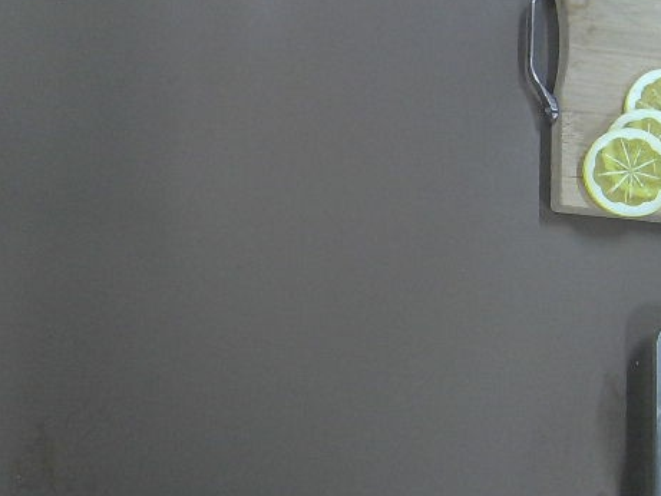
d(pixel (640,357), pixel (425,131)) (inches): 8.0
depth diff pixel (617,33) - pixel (56,490) (inches): 2.3
distance between pixel (617,33) and pixel (56,490) (inches): 17.9
distance from camera to pixel (261,227) (inches): 16.6
3D distance between pixel (261,227) and pixel (640,172) (inches): 9.6
